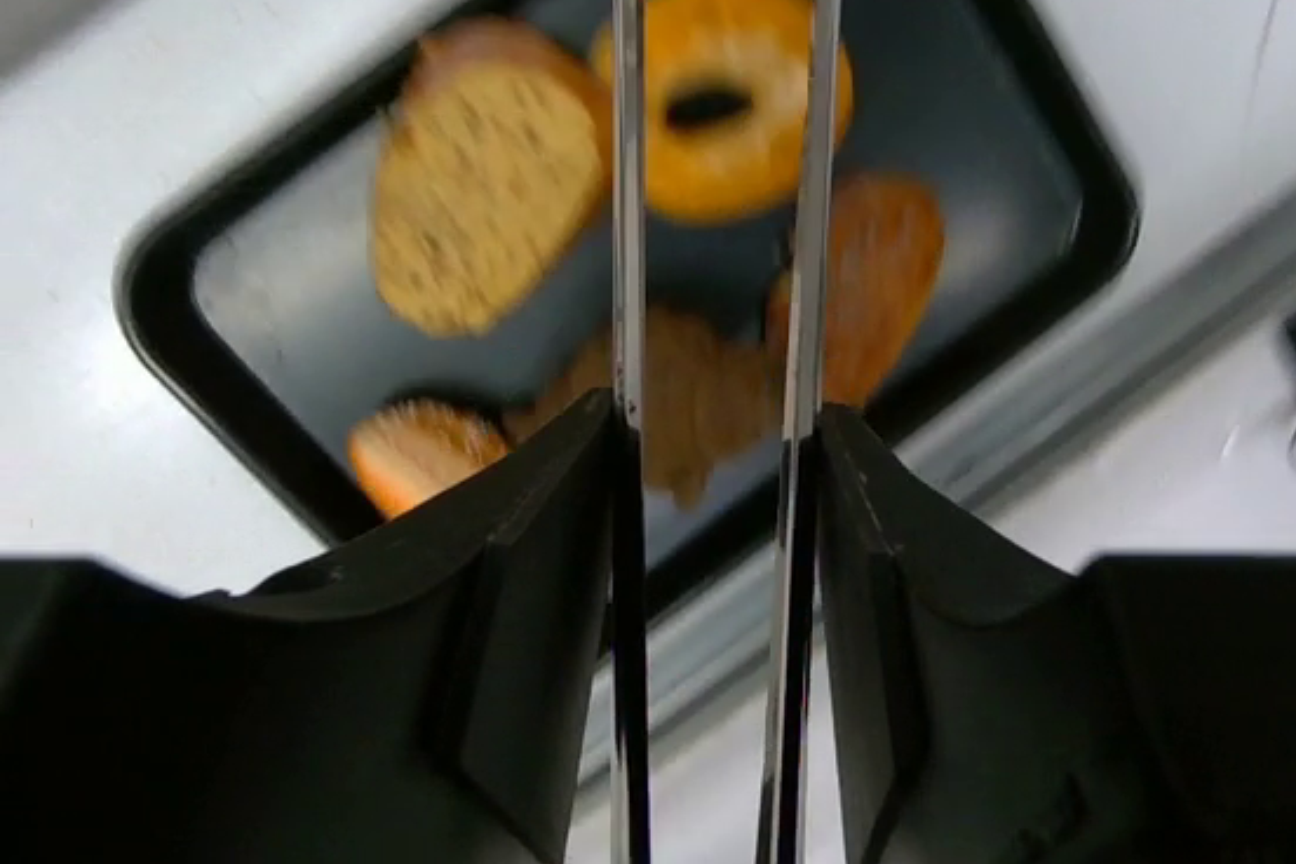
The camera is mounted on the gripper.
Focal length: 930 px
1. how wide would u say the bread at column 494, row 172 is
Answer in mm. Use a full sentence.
A grasp on the bread at column 494, row 172 requires a jaw opening of about 72 mm.
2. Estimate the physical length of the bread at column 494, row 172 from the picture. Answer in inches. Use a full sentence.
Measured end to end, the bread at column 494, row 172 is approximately 4.3 in.
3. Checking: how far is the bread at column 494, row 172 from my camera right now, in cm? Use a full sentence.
From the viewpoint of this photo, the bread at column 494, row 172 is 30.5 cm away.
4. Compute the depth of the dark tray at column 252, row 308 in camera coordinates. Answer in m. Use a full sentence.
The dark tray at column 252, row 308 has a depth from the camera of 0.340 m.
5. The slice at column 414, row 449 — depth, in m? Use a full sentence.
In this image, the depth of the slice at column 414, row 449 is roughly 0.320 m.
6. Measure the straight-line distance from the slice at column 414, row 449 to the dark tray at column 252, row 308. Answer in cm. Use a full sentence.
The slice at column 414, row 449 and the dark tray at column 252, row 308 are 8.7 cm apart.
